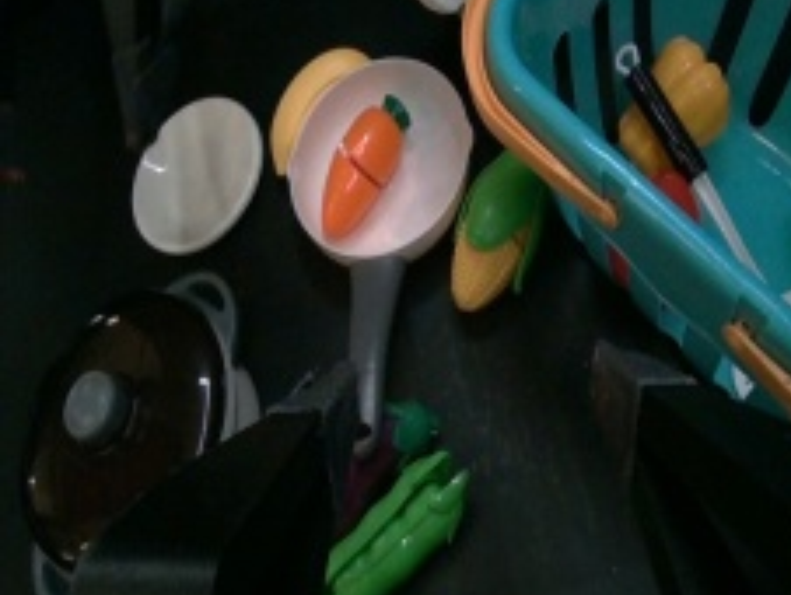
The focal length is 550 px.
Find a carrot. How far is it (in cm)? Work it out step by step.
Location: (365, 148)
Endpoints: (334, 162), (381, 185)
Size in pixels = √((381 - 334)² + (185 - 162)²) = 52 px
True size ≈ 3.2 cm
Distance from the camera = focal length · true size / size in pixels = 550 · 3.2 / 52 = 33.8 cm
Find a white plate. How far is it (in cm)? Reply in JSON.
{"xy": [197, 176], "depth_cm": 40.8}
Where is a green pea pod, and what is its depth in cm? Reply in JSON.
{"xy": [393, 516], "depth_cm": 28.2}
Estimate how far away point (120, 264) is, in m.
0.407
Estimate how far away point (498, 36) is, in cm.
22.9
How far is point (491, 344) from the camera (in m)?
0.326
